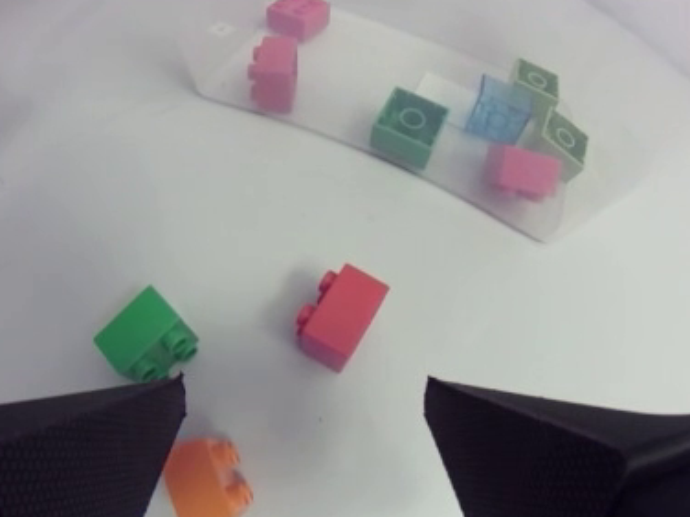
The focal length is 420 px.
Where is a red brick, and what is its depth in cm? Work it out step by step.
Pixel: (342, 316)
Opposite edges: (314, 301), (366, 331)
Apparent size = √((366 - 314)² + (331 - 301)²) = 60 px
Actual size ≈ 2.1 cm
Distance = focal length × actual size / apparent size = 420 × 2.1 / 60 = 14.7 cm
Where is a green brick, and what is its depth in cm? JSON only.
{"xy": [147, 332], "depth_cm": 14.3}
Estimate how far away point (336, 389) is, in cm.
16.7
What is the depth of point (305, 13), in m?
0.143
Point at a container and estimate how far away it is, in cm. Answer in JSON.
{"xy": [364, 55], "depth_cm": 15.0}
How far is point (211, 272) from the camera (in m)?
0.186
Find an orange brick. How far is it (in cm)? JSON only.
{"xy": [206, 483], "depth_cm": 12.3}
